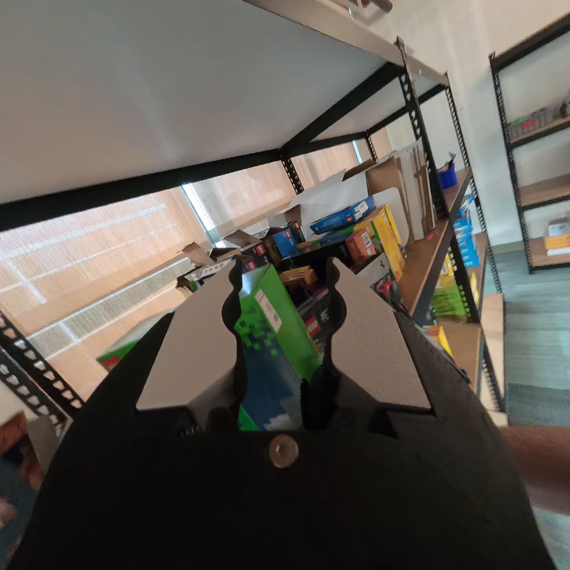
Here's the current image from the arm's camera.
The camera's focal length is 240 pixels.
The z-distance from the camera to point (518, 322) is 180 cm.
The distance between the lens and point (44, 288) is 57 cm.
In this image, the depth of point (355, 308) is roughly 9 cm.
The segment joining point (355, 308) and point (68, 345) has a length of 76 cm.
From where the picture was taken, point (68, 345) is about 59 cm away.
